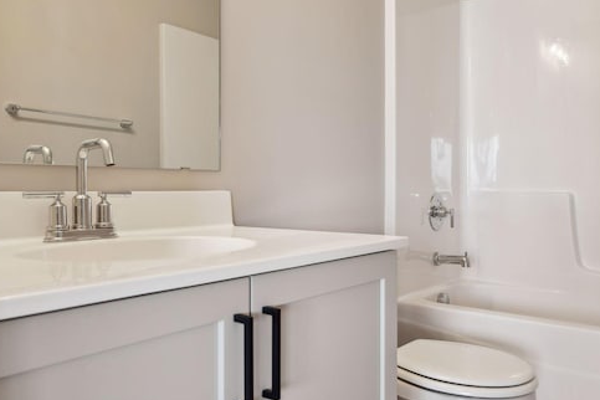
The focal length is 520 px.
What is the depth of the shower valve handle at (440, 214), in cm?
238.1
